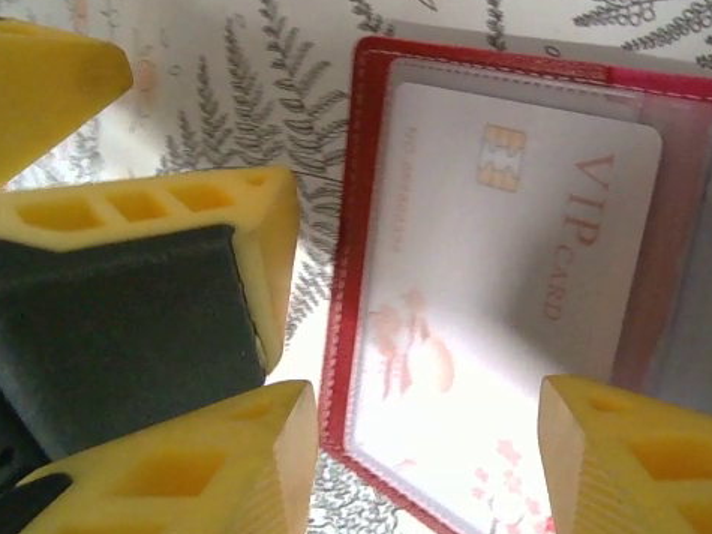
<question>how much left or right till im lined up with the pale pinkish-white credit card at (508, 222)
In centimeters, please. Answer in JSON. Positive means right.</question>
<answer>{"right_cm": 1.6}</answer>
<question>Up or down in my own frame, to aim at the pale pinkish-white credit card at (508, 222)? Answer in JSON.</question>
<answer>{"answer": "up"}</answer>
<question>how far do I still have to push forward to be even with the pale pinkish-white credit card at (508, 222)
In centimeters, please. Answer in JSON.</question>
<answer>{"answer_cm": 3.2}</answer>
